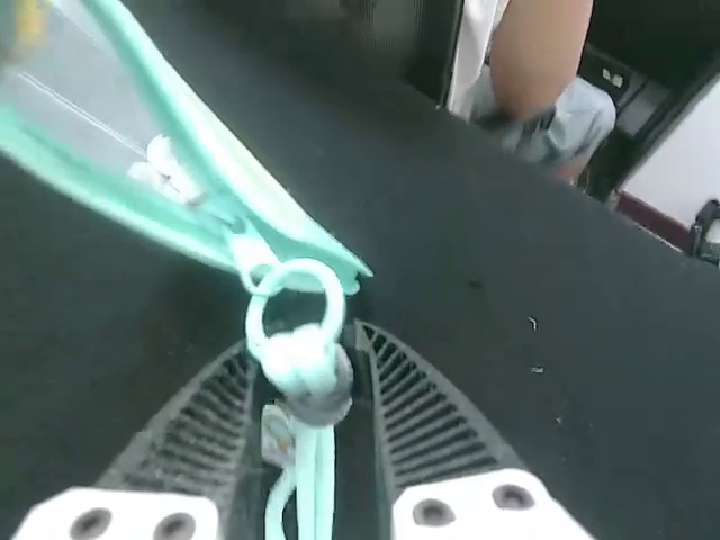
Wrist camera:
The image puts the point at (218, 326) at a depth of 0.266 metres.
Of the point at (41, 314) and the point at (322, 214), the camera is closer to the point at (41, 314).
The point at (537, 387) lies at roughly 0.293 metres from the camera.
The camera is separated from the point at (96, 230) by 0.281 metres.
